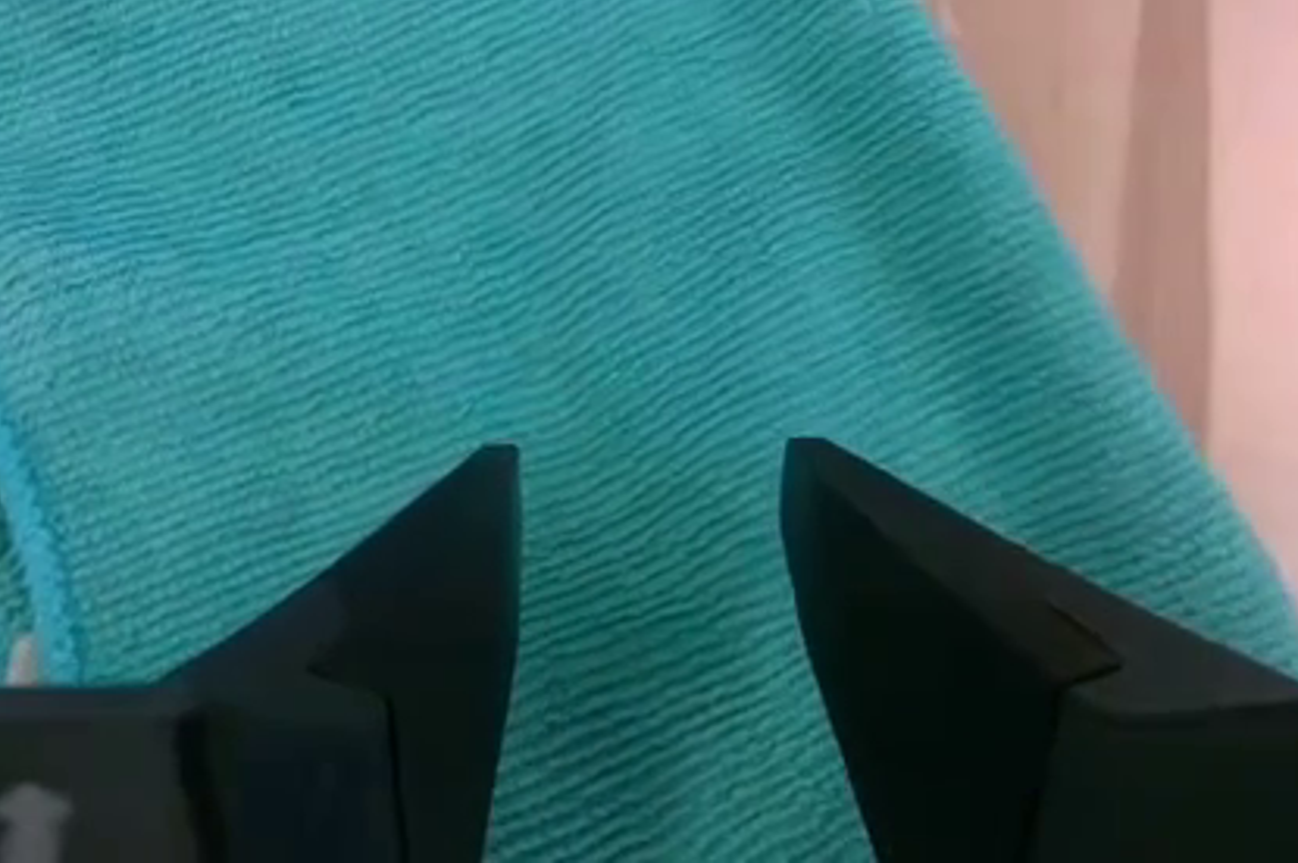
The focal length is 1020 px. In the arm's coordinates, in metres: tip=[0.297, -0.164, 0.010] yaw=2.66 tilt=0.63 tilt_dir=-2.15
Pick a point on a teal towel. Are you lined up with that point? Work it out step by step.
Teal towel: pixel (389, 145)
Going straight down, the gripper lands at: (631, 494)
Offset right in the picture: about -0.030 m
Offset up in the picture: about 0.045 m
Picture right, in the arm's axes = (cos(yaw), sin(yaw)) = (cos(2.66), sin(2.66)) = (-0.886, 0.463)
Picture up, in the arm's axes = (-sin(yaw), cos(yaw)) = (-0.463, -0.886)
Move = offset right * picture right + offset up * picture up = -0.030 * (-0.886, 0.463) + 0.045 * (-0.463, -0.886) = (0.006, -0.054) m
Target = tip + move = (0.297, -0.164) + (0.006, -0.054) = (0.303, -0.218) m
Distance to move = sqrt(0.006^2 + (-0.054)^2) = 0.054 m
Lined up (within 0.02 m)? 0.054 >= 0.02, so no
